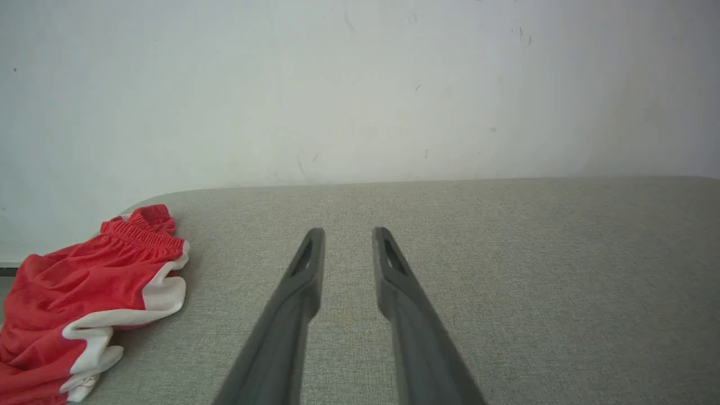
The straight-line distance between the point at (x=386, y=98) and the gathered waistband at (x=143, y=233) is 17 in.
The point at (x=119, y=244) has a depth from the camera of 11 in.
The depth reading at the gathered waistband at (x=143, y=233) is 11 in.
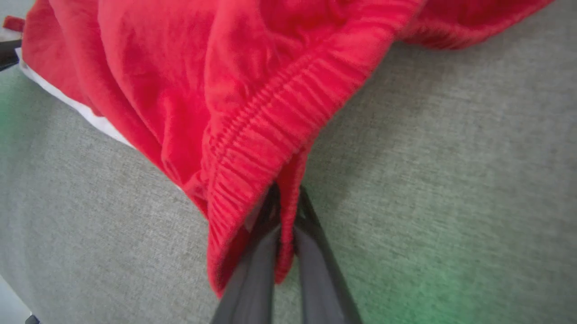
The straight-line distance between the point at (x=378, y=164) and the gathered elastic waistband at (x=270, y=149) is 2 in.
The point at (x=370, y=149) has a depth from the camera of 4 in.
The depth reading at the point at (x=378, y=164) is 3 in.
